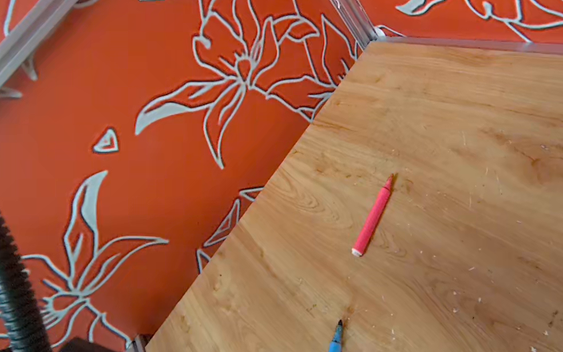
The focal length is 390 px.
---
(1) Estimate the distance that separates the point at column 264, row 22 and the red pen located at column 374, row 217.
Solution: about 40.9 centimeters
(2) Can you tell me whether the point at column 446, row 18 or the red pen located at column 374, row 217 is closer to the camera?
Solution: the red pen located at column 374, row 217
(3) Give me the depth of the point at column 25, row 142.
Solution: about 59.8 centimeters
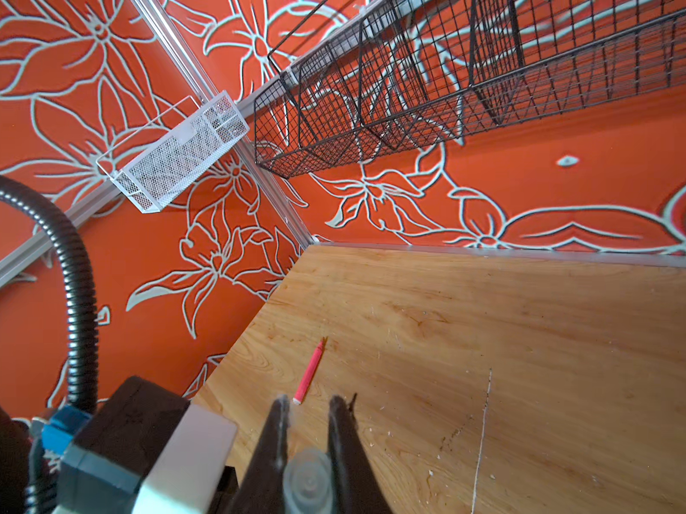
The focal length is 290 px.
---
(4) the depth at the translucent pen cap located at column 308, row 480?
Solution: about 6.3 centimeters
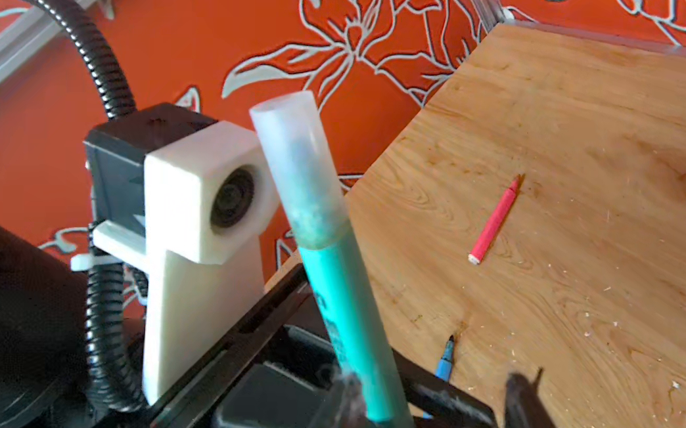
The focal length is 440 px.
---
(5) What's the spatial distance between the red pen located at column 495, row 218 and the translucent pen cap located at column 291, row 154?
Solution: about 45.9 centimeters
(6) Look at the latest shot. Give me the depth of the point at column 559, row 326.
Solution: about 42.3 centimeters
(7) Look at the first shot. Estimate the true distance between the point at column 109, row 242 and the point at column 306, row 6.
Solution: about 54.7 centimeters
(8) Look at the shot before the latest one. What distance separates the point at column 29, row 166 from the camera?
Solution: about 44.2 centimeters
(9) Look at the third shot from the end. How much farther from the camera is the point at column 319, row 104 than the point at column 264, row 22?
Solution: about 11.0 centimeters
